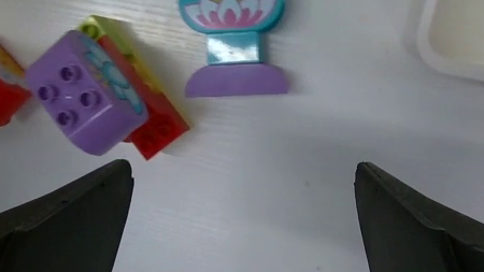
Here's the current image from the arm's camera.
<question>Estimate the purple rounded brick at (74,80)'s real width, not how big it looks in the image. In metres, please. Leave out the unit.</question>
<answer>0.059</answer>
